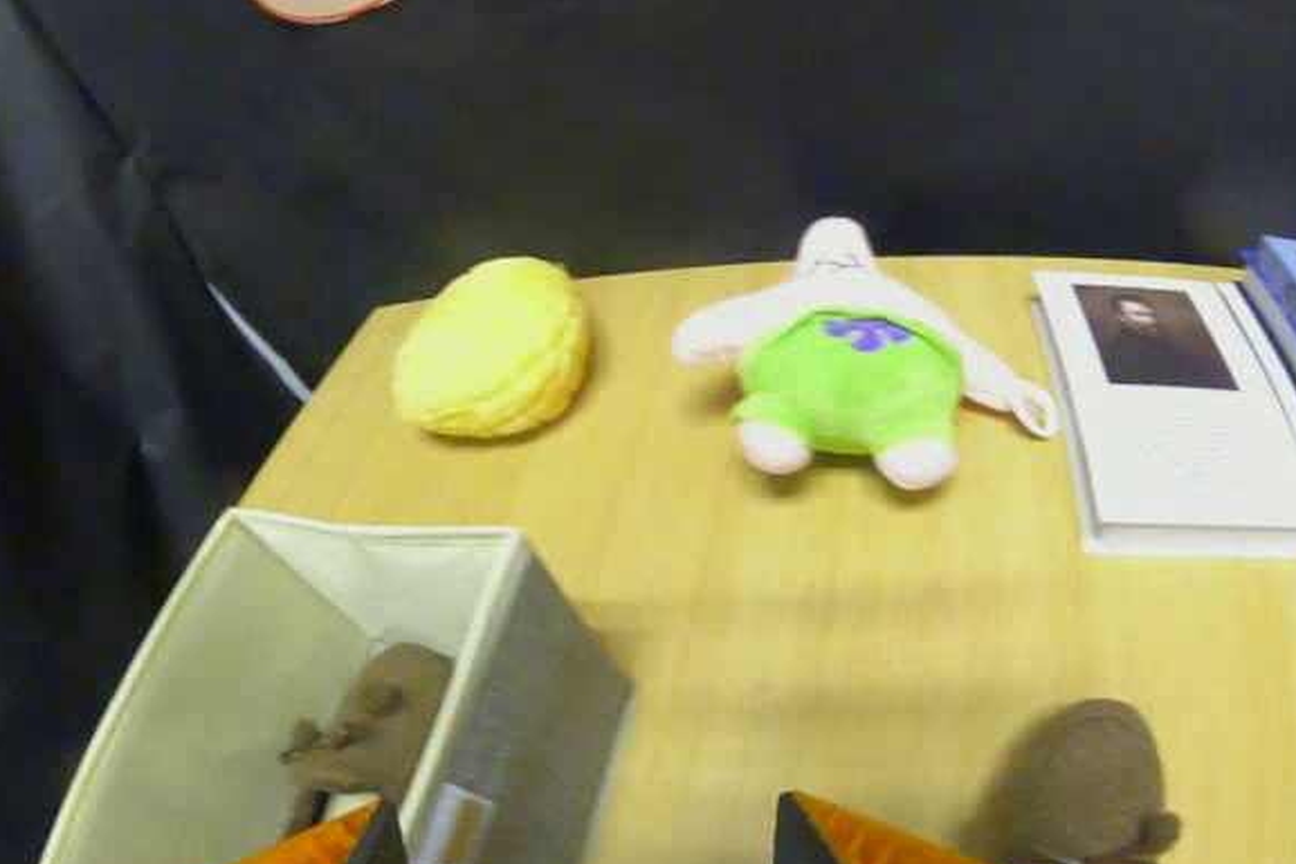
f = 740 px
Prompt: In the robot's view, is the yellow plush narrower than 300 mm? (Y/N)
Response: Y.

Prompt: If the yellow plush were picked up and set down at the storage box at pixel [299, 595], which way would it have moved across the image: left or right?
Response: left

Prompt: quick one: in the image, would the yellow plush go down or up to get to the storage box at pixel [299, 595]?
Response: down

